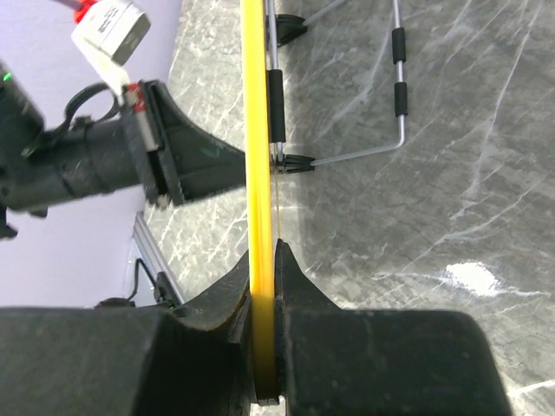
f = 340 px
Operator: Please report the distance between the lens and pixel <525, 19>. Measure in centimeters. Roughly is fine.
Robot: approx. 21 cm
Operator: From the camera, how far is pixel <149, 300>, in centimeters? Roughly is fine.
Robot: approx. 75 cm
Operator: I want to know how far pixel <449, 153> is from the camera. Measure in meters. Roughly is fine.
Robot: approx. 0.25 m
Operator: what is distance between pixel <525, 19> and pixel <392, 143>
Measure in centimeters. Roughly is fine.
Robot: approx. 12 cm
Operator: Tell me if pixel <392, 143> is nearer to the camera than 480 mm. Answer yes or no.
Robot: yes
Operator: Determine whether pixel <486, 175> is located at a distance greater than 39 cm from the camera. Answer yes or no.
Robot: no
